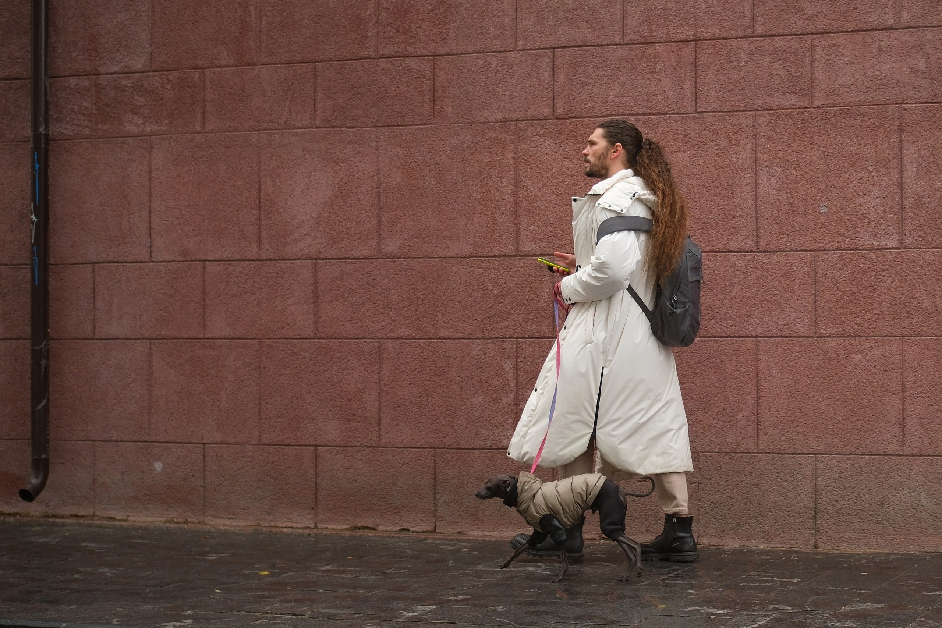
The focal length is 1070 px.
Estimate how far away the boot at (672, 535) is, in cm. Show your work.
Opposite edges: (640, 546), (696, 546)
Real size ≈ 23.1 cm
Size in the image = 696 - 640 = 56 px
Depth = focal length × real size / size in the image = 1070 × 23.1 / 56 = 441.4 cm
